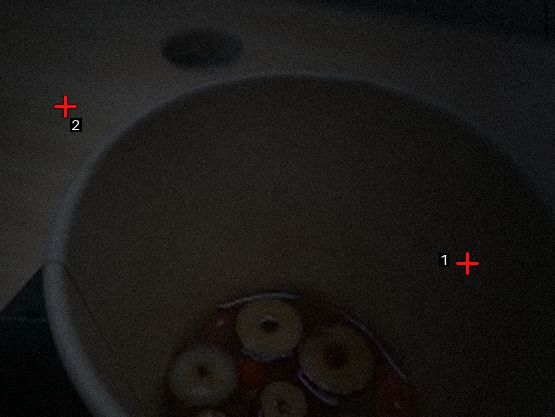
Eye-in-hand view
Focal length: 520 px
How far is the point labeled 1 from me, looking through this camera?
The camera is 9.4cm from the point labeled 1.
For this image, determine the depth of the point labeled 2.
About 26.5cm from the camera.
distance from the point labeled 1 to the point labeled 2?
~23.2cm
